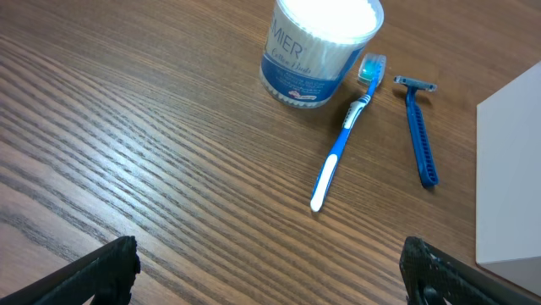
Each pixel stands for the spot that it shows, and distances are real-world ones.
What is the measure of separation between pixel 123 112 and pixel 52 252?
104 millimetres

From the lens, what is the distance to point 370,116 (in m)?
0.263

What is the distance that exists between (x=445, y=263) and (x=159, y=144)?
188 mm

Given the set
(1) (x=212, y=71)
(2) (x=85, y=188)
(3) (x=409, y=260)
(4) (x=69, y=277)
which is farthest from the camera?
(1) (x=212, y=71)

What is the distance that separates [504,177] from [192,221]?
0.802 ft

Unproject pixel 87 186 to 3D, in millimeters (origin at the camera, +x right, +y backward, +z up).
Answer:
(-122, -180, -22)

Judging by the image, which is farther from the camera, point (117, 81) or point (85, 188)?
point (117, 81)

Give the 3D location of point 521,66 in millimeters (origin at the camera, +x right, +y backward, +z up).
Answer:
(338, -367, 117)

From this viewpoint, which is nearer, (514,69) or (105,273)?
(105,273)

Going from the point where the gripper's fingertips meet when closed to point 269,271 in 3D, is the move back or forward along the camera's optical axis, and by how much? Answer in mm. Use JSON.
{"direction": "forward", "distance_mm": 84}

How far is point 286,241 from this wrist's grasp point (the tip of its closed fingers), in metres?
0.100

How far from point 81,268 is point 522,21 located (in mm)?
623

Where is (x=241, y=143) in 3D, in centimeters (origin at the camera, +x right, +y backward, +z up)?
(-2.4, -21.9, 0.8)

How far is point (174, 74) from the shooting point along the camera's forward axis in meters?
0.237

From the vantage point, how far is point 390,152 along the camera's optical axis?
0.813 ft

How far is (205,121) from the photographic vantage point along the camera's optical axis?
22.2cm

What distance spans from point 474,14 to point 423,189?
0.344 meters

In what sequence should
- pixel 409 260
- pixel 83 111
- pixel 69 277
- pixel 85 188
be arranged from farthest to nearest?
1. pixel 83 111
2. pixel 85 188
3. pixel 409 260
4. pixel 69 277

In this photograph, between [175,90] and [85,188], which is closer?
[85,188]

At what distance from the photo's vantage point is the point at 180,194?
0.190 meters

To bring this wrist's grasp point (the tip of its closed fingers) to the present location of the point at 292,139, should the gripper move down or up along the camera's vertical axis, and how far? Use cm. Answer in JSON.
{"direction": "up", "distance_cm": 4.5}

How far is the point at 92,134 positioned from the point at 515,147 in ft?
1.085

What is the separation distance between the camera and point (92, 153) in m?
0.191

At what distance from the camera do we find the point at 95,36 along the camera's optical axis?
23.8 cm

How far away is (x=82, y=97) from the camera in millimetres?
209

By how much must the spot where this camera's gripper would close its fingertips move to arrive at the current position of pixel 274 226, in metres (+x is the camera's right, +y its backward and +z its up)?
(0.003, -0.098, -0.018)

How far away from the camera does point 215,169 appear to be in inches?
8.05
